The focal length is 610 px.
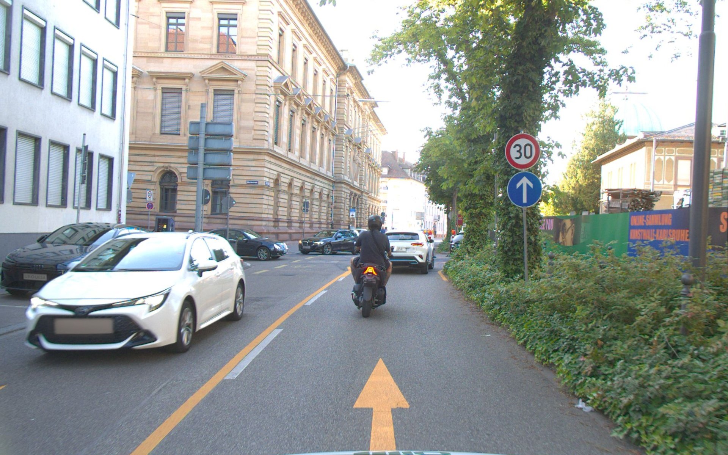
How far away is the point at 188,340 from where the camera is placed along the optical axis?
7.76 m

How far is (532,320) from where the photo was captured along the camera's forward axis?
821 cm

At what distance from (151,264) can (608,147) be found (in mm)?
74238

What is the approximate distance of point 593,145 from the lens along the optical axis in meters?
74.0

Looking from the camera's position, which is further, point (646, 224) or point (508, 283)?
point (646, 224)

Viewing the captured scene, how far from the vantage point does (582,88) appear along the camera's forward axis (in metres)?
12.0

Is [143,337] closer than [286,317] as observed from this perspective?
Yes

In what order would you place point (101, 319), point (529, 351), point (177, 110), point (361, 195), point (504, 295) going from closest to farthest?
point (101, 319)
point (529, 351)
point (504, 295)
point (177, 110)
point (361, 195)

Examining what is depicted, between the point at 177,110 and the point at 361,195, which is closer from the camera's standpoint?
the point at 177,110

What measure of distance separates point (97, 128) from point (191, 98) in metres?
15.5

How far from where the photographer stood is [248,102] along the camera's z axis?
37584 millimetres

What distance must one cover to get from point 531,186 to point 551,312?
2.87 metres

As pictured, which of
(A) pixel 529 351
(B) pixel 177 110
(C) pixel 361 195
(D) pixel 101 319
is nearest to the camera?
(D) pixel 101 319

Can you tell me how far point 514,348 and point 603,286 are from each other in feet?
5.32

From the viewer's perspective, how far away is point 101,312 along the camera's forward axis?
710 cm

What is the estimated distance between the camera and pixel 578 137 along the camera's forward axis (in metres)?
75.9

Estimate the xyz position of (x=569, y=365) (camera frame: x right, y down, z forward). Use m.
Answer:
(2.04, 1.38, 6.27)

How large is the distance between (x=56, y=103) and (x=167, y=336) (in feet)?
51.2

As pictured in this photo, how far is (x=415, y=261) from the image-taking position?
66.6ft

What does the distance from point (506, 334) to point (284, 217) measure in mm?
34215

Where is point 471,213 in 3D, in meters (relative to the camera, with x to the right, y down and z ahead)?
(3.39, -0.32, 20.51)

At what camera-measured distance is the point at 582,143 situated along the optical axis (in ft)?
251

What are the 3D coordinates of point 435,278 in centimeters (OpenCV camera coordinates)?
(202, 160, 1900)
